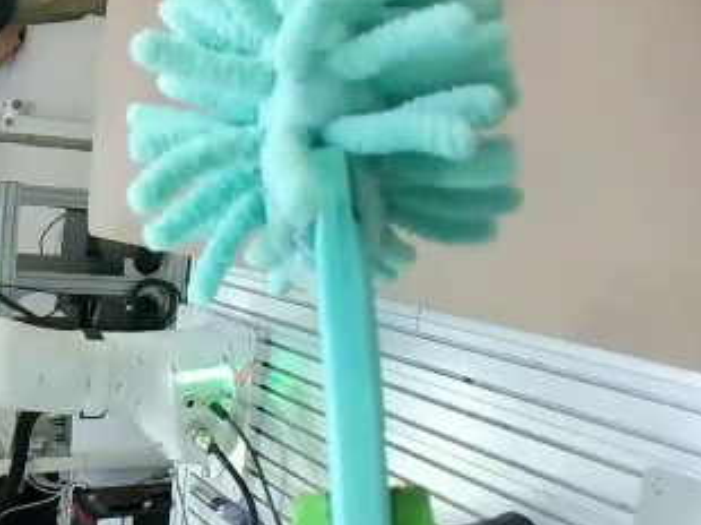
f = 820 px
**Question:** In this picture, how far from the camera is point (136, 385)?
A. 471 mm B. 995 mm
**Answer:** B.

**Question:** Find the depth of the fluffy teal duster @ (329, 5).
A. 85 mm B. 141 mm
**Answer:** B.

**Question:** Order point (586, 503) and point (365, 50) by distance to the camera: which is closest?
A. point (365, 50) B. point (586, 503)
**Answer:** A.

**Question:** How far does the camera sit from point (139, 485)?
A. 3643 mm B. 2372 mm
**Answer:** B.

**Question:** Which has the larger distance to the camera, point (270, 340) or point (480, 71)?
A. point (480, 71) B. point (270, 340)
**Answer:** B.

**Question:** What's the range from the camera to point (555, 449)?
A. 633 mm B. 337 mm
**Answer:** A.

